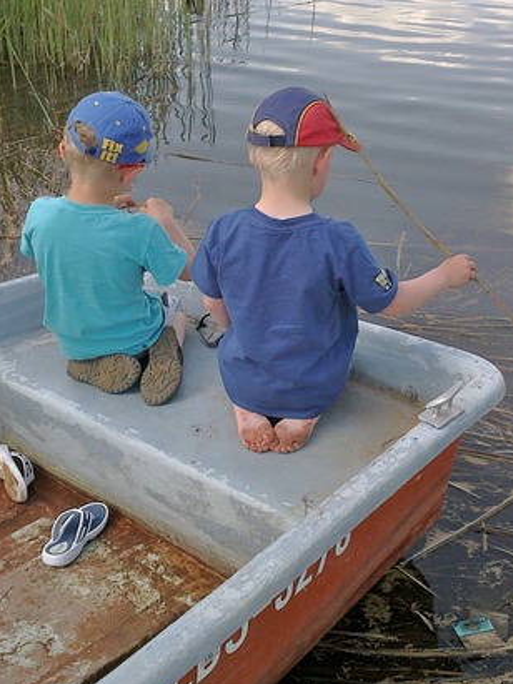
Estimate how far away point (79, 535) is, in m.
2.531
